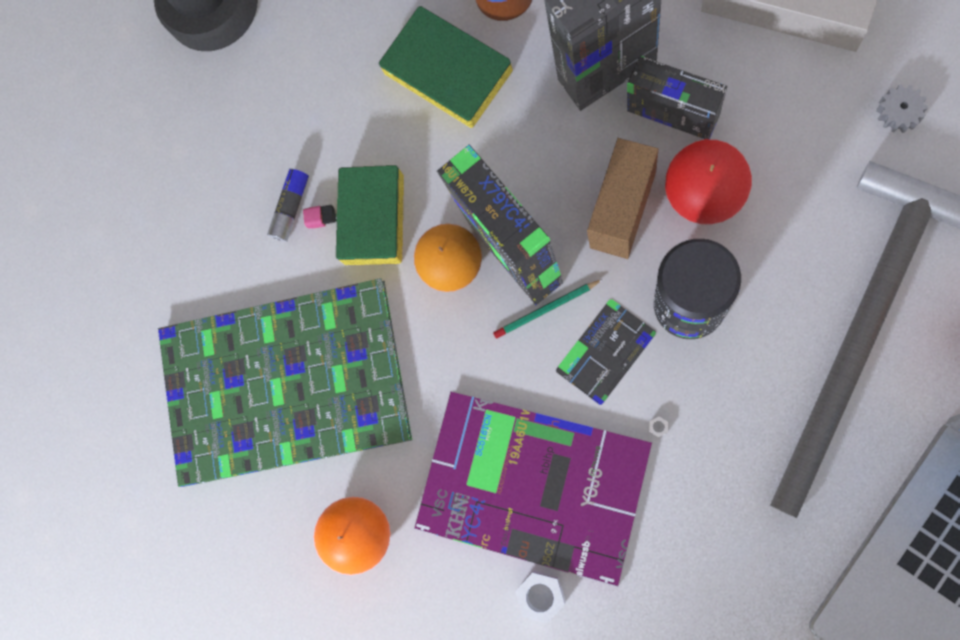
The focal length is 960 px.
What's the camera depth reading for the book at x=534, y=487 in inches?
34.1
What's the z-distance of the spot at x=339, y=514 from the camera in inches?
33.0
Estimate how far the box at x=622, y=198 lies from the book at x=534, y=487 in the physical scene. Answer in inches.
10.6
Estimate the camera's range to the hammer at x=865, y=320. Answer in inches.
32.8
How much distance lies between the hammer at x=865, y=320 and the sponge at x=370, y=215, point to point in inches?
18.0
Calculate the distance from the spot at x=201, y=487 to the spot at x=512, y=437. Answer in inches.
12.1
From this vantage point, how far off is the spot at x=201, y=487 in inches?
36.3
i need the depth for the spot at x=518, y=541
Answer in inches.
33.9
